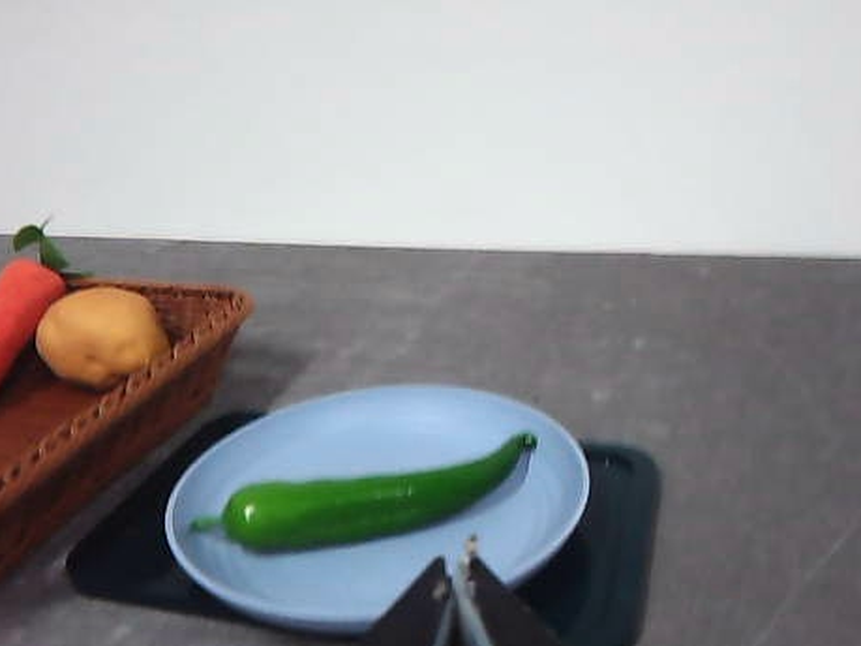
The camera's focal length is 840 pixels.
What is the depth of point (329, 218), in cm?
81.5
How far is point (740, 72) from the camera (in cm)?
66.4
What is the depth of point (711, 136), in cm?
69.2
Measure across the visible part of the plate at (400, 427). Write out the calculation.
True size: about 19.3 cm
Edge pixels: (178, 563), (577, 442)
Size in pixels = sqrt((577 - 178)^2 + (563 - 442)^2) = 417 px
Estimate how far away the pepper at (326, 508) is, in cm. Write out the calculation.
True size: about 13.8 cm
Edge pixels: (224, 528), (508, 474)
Size in pixels = sqrt((508 - 224)^2 + (528 - 474)^2) = 289 px
Depth = focal length * true size / size in pixels = 840 * 13.8 / 289 = 40.1 cm
